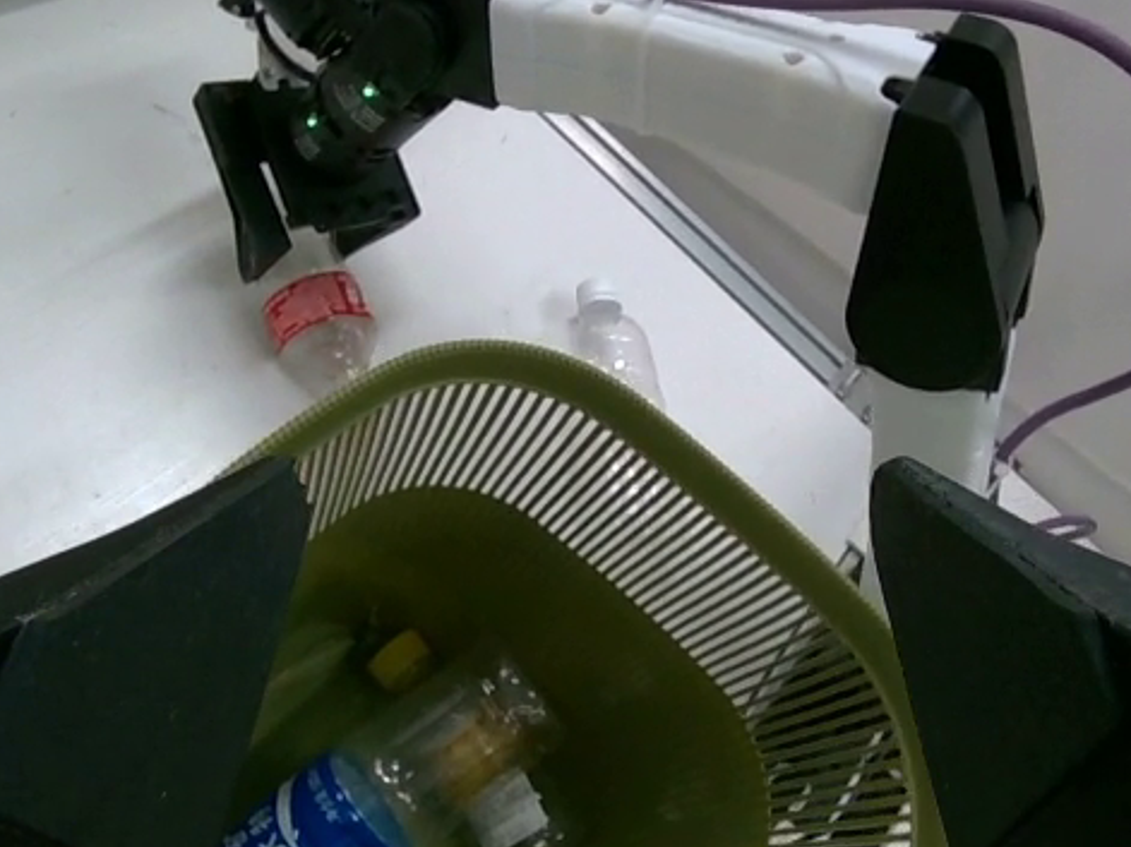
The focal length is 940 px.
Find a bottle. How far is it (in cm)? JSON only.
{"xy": [318, 317], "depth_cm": 57.8}
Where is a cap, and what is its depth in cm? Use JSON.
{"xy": [399, 665], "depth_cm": 50.7}
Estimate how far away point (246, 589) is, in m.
0.13
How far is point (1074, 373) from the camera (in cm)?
76.3
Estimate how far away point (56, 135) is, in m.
0.62
